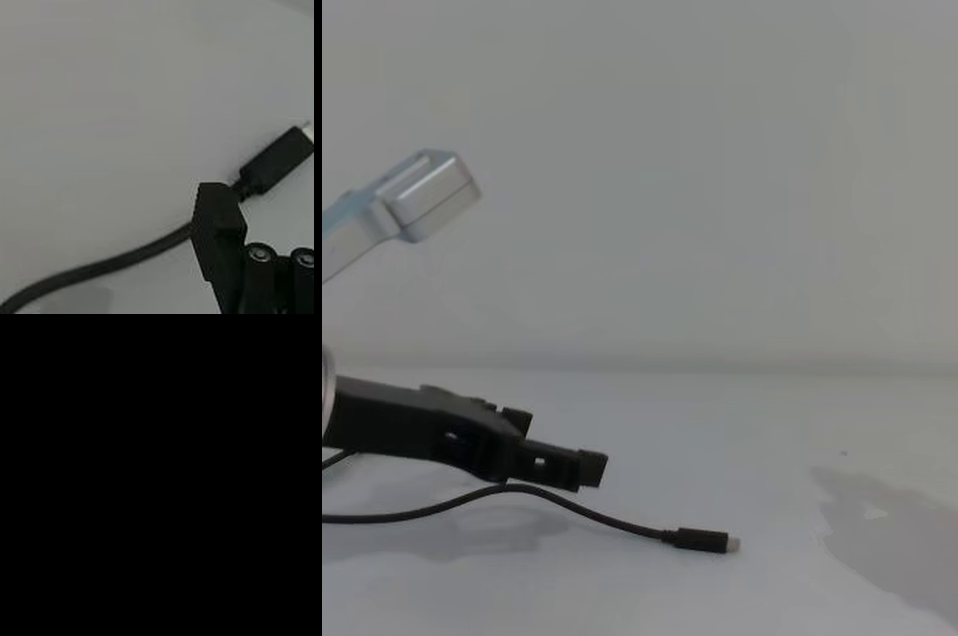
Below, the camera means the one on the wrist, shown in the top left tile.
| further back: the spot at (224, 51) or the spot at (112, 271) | The spot at (224, 51). |
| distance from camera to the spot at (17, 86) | 23.1 centimetres. |
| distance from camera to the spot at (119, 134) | 22.7 centimetres. |
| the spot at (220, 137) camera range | 23.3 centimetres. |
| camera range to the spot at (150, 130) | 23.0 centimetres. |
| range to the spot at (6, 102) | 22.7 centimetres. |
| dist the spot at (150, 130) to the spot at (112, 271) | 5.7 centimetres. |
